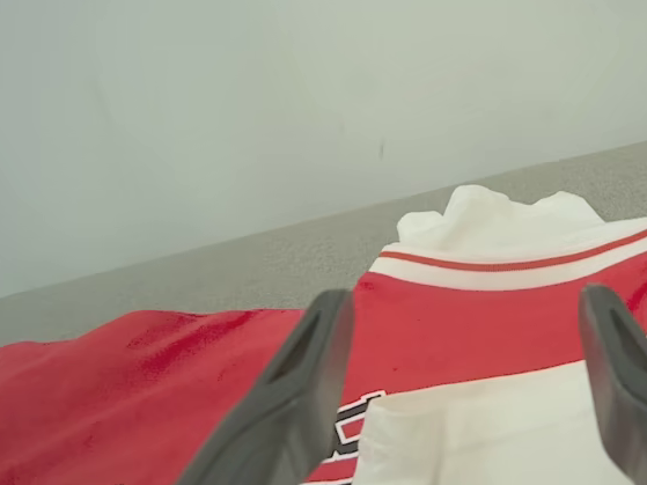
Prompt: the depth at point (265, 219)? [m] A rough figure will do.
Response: 0.70 m

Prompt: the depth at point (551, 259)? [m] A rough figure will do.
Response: 0.26 m

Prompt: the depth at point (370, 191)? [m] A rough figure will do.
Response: 0.64 m

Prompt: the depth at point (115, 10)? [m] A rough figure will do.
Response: 0.64 m

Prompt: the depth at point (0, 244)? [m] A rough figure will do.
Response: 0.81 m

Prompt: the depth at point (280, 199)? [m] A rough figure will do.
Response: 0.68 m

